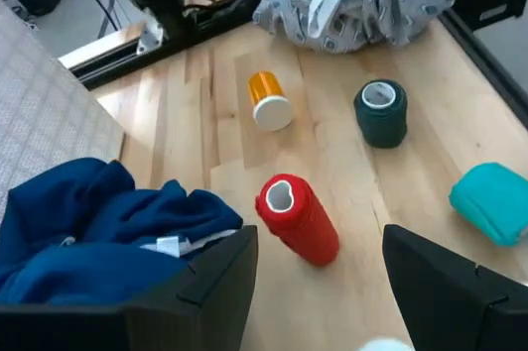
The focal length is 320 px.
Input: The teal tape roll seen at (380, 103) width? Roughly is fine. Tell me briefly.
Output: Something like 4cm.
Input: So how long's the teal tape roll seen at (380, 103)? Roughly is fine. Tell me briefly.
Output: Estimated 6cm.
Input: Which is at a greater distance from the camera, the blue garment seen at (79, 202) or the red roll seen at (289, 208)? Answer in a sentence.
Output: The blue garment is the farther one.
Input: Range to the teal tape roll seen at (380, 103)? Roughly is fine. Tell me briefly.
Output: Maybe 29cm.
